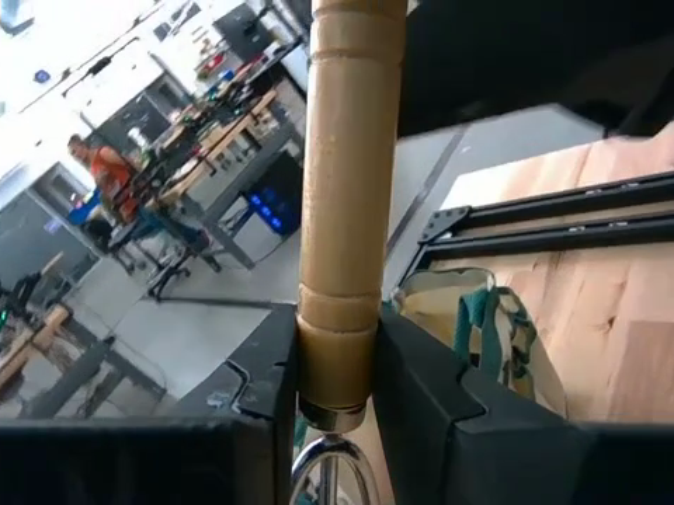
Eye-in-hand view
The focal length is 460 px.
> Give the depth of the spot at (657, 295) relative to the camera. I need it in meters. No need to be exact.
0.39 m.
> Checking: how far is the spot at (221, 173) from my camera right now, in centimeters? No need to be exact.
352 cm from the camera.
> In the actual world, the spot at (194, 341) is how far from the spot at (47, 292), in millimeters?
About 1067 mm.
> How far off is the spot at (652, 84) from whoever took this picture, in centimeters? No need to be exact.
Approximately 11 cm.
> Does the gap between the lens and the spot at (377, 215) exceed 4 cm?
Yes.
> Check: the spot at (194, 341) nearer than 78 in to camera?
No.
